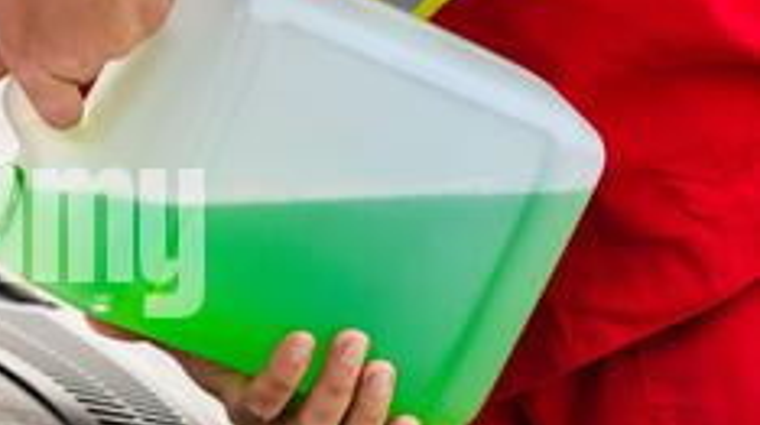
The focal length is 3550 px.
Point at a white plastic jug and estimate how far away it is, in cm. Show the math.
Location: (306, 183)
Endpoints: (21, 150), (579, 215)
Span in pixels = √((579 - 21)² + (215 - 150)²) = 562 px
Real span ≈ 25.8 cm
Distance = focal length · real span / span in pixels = 3550 · 25.8 / 562 = 163.0 cm
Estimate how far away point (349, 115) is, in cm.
161.3
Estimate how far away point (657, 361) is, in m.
1.733
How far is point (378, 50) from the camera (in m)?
1.612
